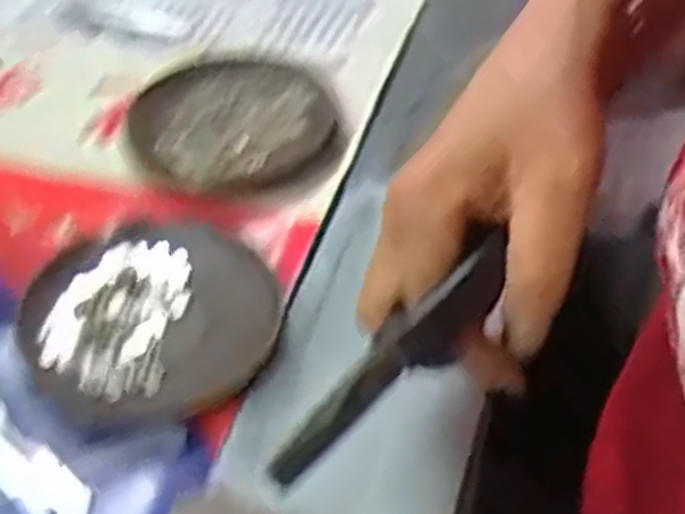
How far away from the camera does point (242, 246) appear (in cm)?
45.8

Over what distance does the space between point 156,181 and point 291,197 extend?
0.228 ft

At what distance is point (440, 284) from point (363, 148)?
206mm

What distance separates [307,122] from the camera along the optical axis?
515 mm

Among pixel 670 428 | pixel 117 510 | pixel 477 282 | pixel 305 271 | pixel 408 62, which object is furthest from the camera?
pixel 408 62

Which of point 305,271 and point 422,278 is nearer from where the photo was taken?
point 422,278

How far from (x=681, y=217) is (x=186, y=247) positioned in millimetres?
233

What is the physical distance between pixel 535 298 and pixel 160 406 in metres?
0.17

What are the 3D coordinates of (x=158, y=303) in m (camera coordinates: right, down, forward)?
(-0.084, 0.021, 0.429)

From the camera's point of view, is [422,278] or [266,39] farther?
[266,39]

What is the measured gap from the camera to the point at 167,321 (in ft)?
1.38

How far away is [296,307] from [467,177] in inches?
5.17

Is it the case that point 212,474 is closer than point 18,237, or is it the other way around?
point 212,474

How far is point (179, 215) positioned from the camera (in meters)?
0.46

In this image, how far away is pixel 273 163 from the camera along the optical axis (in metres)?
0.50

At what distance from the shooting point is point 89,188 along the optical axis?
1.662 ft

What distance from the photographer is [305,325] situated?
41.8 centimetres

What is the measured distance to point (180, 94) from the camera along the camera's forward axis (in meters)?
0.54

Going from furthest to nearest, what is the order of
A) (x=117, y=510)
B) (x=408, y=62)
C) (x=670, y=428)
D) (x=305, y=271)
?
(x=408, y=62) > (x=305, y=271) > (x=670, y=428) > (x=117, y=510)

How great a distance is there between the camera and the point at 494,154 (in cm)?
31.6

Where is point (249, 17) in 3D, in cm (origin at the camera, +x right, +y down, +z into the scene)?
(-5.8, -15.1, 59.6)

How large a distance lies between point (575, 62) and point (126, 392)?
218 millimetres

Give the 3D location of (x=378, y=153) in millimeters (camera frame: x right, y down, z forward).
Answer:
(19, -56, 514)
